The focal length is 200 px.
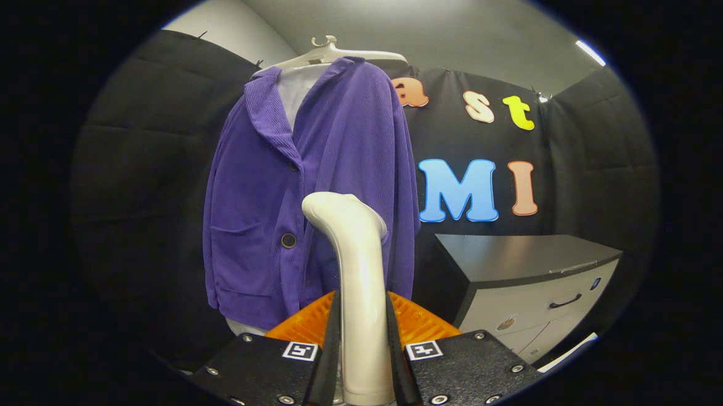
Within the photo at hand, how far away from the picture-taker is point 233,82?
2.573 feet

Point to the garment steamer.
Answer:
[359, 285]

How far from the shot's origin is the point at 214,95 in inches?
26.75

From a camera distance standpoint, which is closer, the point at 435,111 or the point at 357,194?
the point at 357,194

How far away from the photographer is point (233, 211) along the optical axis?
0.965 ft

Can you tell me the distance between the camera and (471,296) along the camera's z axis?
8.93 inches

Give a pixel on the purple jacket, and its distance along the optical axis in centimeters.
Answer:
(330, 179), 27.2 centimeters

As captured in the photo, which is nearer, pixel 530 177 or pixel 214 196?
pixel 214 196

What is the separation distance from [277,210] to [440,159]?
0.761m

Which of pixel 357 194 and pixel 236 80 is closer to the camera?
pixel 357 194

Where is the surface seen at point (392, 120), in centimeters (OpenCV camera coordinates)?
(4.9, -15.0, 29.7)

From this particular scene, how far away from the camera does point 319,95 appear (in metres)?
0.292

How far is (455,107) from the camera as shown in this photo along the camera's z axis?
2.763 feet

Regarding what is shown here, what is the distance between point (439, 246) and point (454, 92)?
947 millimetres

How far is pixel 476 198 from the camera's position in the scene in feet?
2.571

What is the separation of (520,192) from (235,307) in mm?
1116

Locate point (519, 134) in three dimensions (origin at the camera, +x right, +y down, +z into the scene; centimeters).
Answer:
(82.1, -41.4, 76.1)

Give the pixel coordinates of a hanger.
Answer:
(330,52)

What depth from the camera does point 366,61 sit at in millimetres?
337

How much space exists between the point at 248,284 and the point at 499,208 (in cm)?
94.5
